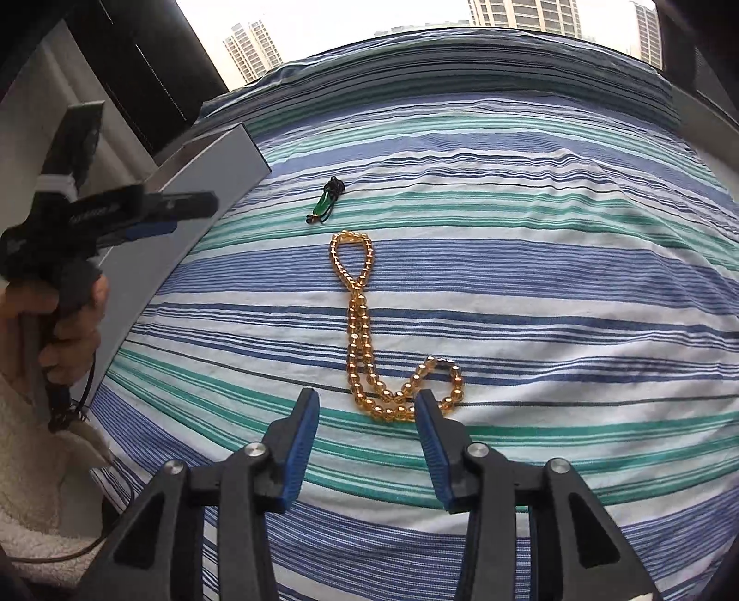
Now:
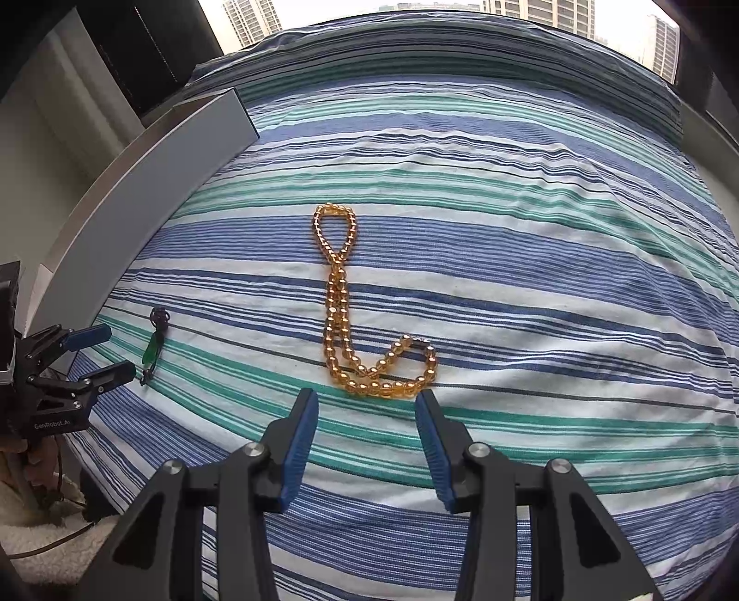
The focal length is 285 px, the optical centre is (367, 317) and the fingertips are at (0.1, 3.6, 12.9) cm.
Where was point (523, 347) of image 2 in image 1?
[549, 359]
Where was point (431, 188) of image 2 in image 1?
[444, 208]
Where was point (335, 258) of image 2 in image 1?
[354, 285]
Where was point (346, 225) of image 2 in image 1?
[363, 251]
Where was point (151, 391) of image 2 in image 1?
[175, 423]
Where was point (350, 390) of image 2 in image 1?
[376, 416]
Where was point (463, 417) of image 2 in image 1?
[493, 435]
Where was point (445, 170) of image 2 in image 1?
[456, 189]
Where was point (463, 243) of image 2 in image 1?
[481, 259]
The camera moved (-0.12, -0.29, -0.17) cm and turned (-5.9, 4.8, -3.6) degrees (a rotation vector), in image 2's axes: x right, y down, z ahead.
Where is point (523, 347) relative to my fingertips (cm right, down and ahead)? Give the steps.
Match in image 1: (549, 359)
Lens distortion: too large to triangulate
Depth by eye ≈ 15.5 cm
Right of the camera ≈ 9.6 cm
Down from the camera ≈ 1.9 cm
From the fingertips = (right, down, depth) - fingertips = (9.6, 1.9, 15.5) - (0.1, 3.6, 12.9) = (9.5, -1.7, 2.6) cm
Between the fingers? no
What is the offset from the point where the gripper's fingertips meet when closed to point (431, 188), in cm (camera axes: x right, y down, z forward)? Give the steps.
Match in image 1: (444, 208)
Lens distortion: small
With the camera's turn undone = (444, 208) rotated by (5.9, -4.8, 3.6) degrees = (429, 180)
Disparity in y = 180 - 188 = -8 px, too small to triangulate
Depth by eye ≈ 22.4 cm
Right of the camera ≈ 5.5 cm
Down from the camera ≈ -11.1 cm
From the fingertips = (right, down, depth) - fingertips = (5.5, -11.1, 22.4) - (0.1, 3.6, 12.9) = (5.4, -14.7, 9.5) cm
Between the fingers? no
